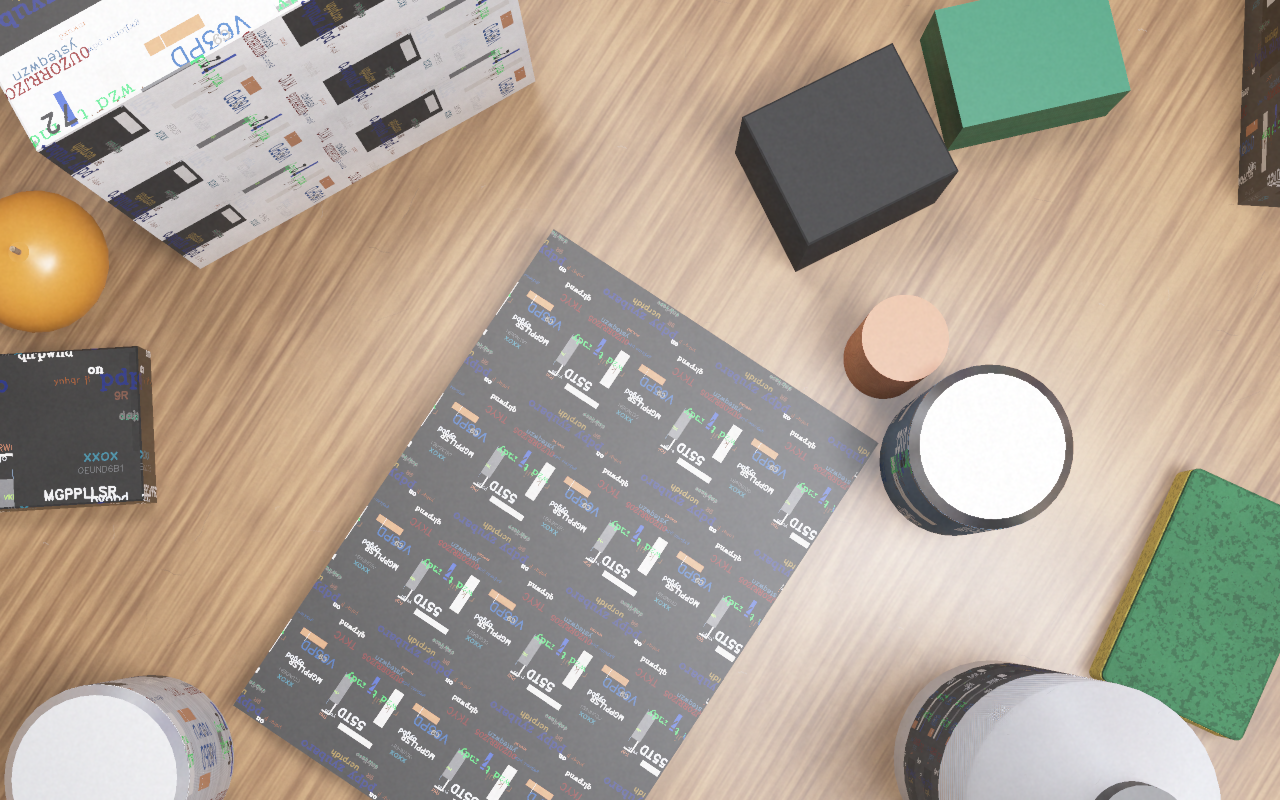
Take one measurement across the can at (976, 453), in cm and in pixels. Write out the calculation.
True size ≈ 6.5 cm
Edges: (962, 369), (989, 530)
Size in the image = √((989 - 962)² + (530 - 369)²) = 163 px
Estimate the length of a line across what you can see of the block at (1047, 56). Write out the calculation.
True size ≈ 8.5 cm
Edges: (930, 83), (1118, 41)
Size in the image = √((1118 - 930)² + (83 - 41)²) = 193 px
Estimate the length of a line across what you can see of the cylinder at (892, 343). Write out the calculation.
True size ≈ 3.5 cm
Edges: (869, 313), (920, 380)
Size in the image = √((920 - 869)² + (380 - 313)²) = 84 px
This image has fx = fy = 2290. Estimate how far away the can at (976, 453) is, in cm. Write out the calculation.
Depth = focal length · true size / size in the image = 2290 · 6.5 / 163 = 91.3 cm
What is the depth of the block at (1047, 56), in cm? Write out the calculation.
Depth = focal length · true size / size in the image = 2290 · 8.5 / 193 = 100.9 cm
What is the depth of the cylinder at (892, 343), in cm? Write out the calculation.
Depth = focal length · true size / size in the image = 2290 · 3.5 / 84 = 95.4 cm
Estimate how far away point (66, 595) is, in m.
1.030
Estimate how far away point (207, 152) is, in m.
0.871
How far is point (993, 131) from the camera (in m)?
1.020
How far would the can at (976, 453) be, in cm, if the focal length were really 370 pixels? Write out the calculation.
Depth = focal length · true size / size in the image = 370 · 6.5 / 163 = 14.8 cm
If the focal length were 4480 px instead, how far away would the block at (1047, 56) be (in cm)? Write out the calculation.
Depth = focal length · true size / size in the image = 4480 · 8.5 / 193 = 197.3 cm
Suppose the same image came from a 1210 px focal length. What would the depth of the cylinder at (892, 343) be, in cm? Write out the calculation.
Depth = focal length · true size / size in the image = 1210 · 3.5 / 84 = 50.4 cm
